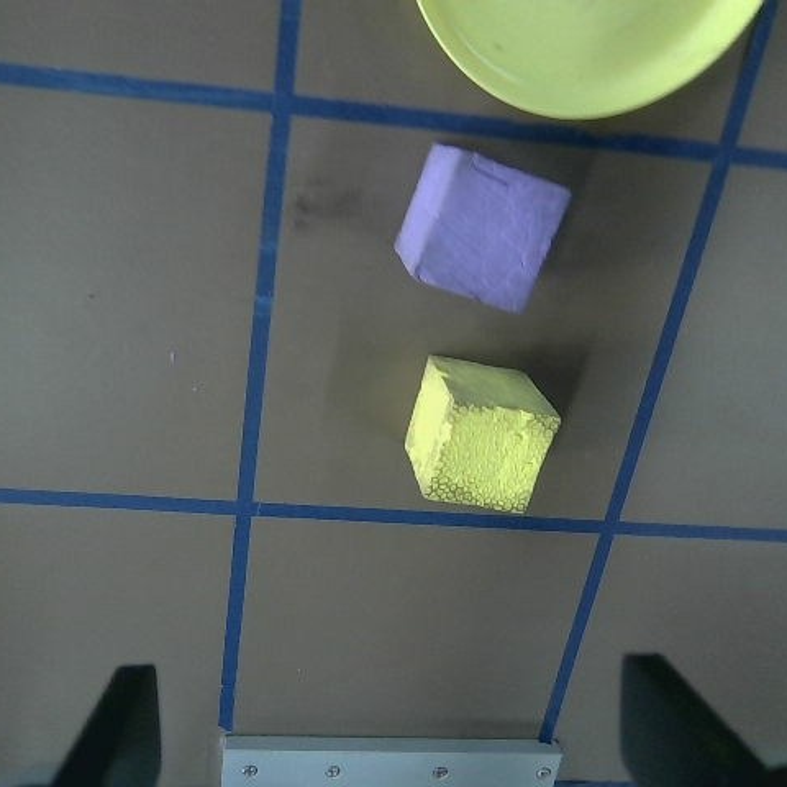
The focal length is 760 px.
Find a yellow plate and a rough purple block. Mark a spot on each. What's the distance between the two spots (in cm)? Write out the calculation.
Yellow plate: at (558, 58), depth ≈ 37.6 cm
Rough purple block: at (481, 222), depth ≈ 35.4 cm
Difference in the image plane ≈ 9.7 cm
Depth difference = 37.6 - 35.4 = 2.2 cm
Straight-line distance = √(difference in the image plane² + depth difference²) = √(9.7² + 2.2²) = 9.9 cm
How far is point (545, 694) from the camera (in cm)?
56.0
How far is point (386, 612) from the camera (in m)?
0.518
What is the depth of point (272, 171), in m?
0.395
